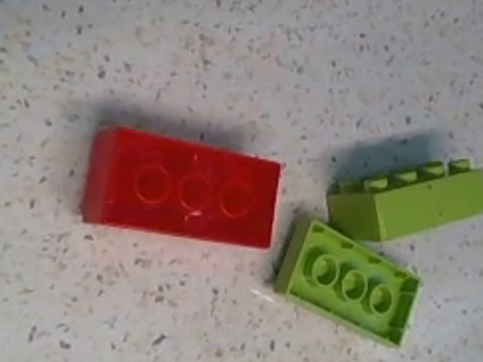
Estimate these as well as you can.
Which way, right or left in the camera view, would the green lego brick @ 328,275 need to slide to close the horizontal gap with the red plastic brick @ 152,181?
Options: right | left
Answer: left
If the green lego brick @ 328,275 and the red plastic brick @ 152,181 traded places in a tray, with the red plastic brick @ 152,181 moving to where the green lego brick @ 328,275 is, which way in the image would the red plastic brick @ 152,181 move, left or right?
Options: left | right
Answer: right
